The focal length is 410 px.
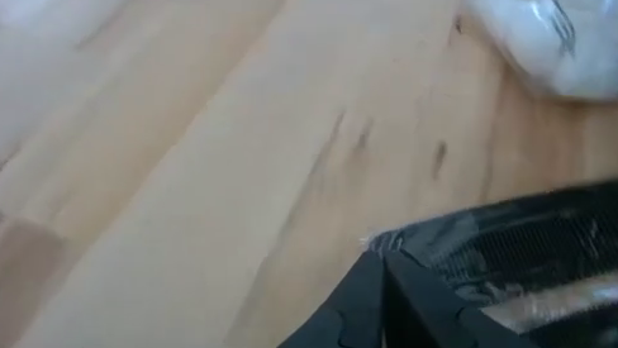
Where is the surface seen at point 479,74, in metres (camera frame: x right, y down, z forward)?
(0.065, -0.038, 0.152)

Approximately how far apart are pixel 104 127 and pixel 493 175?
12.1cm

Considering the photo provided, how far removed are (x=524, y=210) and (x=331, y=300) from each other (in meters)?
0.077

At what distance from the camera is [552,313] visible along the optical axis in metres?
0.101

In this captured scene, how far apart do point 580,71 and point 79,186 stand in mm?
169

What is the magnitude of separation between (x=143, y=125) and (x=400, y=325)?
0.318 ft

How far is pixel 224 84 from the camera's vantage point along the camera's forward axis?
143 millimetres

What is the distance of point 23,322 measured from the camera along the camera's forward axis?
0.322ft

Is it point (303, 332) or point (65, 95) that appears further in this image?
point (65, 95)

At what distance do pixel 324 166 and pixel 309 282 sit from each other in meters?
0.037

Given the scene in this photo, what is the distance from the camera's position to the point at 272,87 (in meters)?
0.143

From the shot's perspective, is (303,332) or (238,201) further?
(238,201)

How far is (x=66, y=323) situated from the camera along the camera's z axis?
9.8cm

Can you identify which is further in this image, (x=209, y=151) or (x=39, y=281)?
(x=209, y=151)

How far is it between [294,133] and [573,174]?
0.305ft

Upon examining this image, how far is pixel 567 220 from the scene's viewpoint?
11.7cm

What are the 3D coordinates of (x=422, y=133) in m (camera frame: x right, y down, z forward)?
(0.038, -0.014, 0.135)

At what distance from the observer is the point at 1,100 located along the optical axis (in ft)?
0.440

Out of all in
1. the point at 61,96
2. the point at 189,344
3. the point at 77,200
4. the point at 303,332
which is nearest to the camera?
the point at 303,332

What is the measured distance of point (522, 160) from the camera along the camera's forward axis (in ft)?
0.428

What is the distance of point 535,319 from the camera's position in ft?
0.328

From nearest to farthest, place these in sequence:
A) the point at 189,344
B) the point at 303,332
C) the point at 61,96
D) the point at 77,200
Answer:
the point at 303,332 < the point at 189,344 < the point at 77,200 < the point at 61,96

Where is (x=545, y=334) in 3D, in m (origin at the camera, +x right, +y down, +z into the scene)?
(0.061, 0.042, 0.098)
